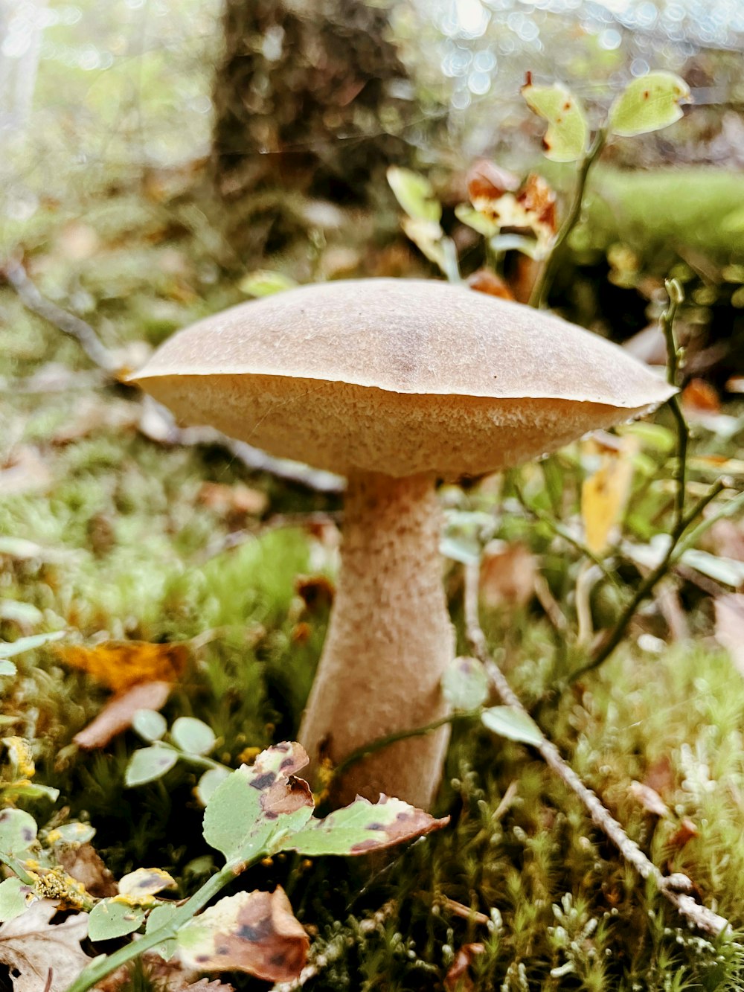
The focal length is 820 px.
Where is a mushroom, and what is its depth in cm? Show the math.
Pixel: (392, 453)
Edges: (372, 798), (404, 283)
Size in the image = sqrt((404 - 372)^2 + (798 - 283)^2) = 516 px
Actual size: about 8.7 cm
Depth = focal length * actual size / size in the image = 820 * 8.7 / 516 = 13.8 cm
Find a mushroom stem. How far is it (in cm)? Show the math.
Pixel: (383, 644)
Edges: (374, 798), (395, 480)
Size in the image = sqrt((395 - 374)^2 + (798 - 480)^2) = 319 px
Actual size: about 6.5 cm
Depth = focal length * actual size / size in the image = 820 * 6.5 / 319 = 16.7 cm
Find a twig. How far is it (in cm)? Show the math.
Pixel: (580, 789)
Edges: (467, 566), (714, 935)
Size in the image = sqrt((714 - 467)^2 + (935 - 566)^2) = 444 px
Actual size: about 8.5 cm
Depth = focal length * actual size / size in the image = 820 * 8.5 / 444 = 15.7 cm
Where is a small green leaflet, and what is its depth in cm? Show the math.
Pixel: (364, 827)
Edges: (283, 845), (448, 818)
Size in the image = sqrt((448 - 283)^2 + (845 - 818)^2) = 167 px
Actual size: about 2.2 cm
Depth = focal length * actual size / size in the image = 820 * 2.2 / 167 = 10.8 cm
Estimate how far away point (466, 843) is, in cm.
16.3
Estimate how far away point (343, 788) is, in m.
0.17
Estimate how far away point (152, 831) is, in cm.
16.2
